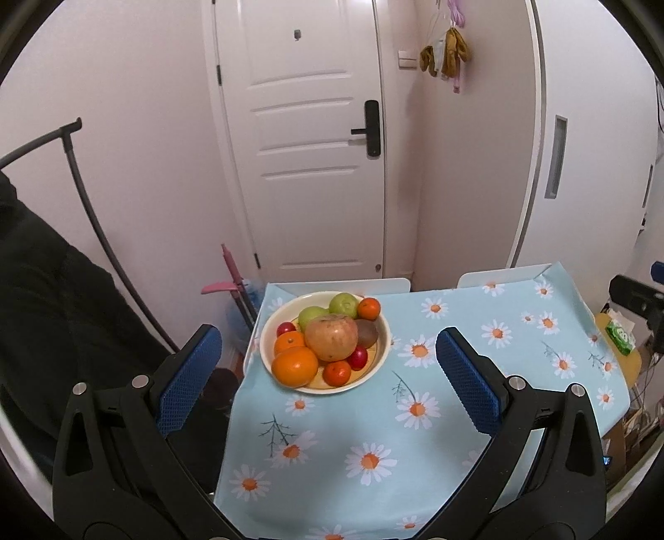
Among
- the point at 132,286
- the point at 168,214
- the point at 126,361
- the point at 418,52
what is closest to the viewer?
the point at 126,361

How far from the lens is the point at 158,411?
5.4 cm

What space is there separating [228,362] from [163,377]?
4.002ft

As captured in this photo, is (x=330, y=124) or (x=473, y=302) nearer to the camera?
(x=473, y=302)

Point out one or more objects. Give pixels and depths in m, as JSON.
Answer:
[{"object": "round cream-coloured bowl", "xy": [383, 344], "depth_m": 0.357}, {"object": "big orange", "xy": [296, 366], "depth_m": 0.283}, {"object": "large reddish-yellow apple", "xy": [332, 337], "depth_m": 0.305}, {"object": "small mandarin", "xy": [369, 308], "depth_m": 0.386}]

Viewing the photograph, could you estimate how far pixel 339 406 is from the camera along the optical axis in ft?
1.000

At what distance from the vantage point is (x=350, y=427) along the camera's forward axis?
0.907 feet

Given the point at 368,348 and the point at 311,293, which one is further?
the point at 311,293

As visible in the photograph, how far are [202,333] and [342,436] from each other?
271mm

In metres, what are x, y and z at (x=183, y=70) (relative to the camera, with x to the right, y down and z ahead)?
(-0.602, -0.750, 0.714)

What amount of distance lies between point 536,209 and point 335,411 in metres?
0.584

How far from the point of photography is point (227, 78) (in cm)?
93.2

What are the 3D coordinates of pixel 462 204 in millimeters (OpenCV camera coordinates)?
(448, -169, 776)

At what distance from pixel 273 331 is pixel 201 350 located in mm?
328

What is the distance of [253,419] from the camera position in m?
0.288

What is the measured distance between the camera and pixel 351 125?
1075mm

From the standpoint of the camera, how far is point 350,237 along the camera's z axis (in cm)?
140.5

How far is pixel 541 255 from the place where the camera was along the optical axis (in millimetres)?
509
